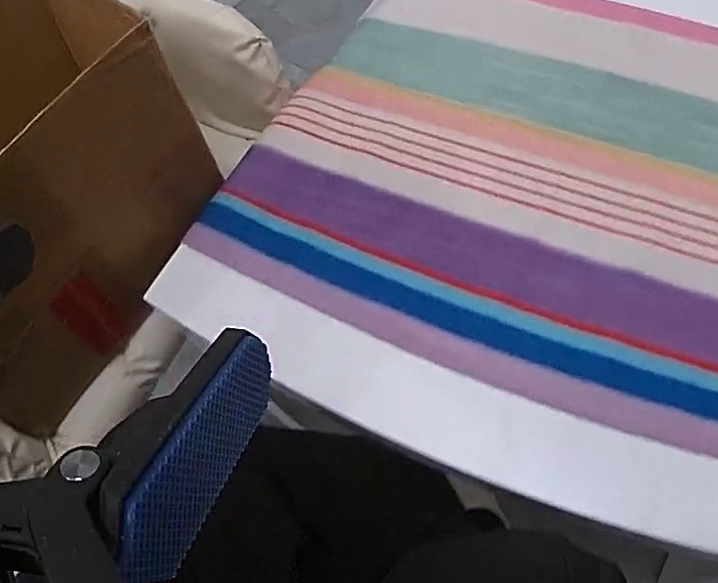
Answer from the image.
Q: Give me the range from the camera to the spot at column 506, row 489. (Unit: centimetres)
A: 34.2 centimetres
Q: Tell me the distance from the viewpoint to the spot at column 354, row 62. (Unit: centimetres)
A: 54.9 centimetres
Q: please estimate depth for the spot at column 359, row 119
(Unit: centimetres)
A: 51.0 centimetres
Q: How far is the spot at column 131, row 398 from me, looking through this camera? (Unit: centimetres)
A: 51.2 centimetres
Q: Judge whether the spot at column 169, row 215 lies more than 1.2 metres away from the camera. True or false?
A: False
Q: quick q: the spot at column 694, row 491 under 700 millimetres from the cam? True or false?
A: True
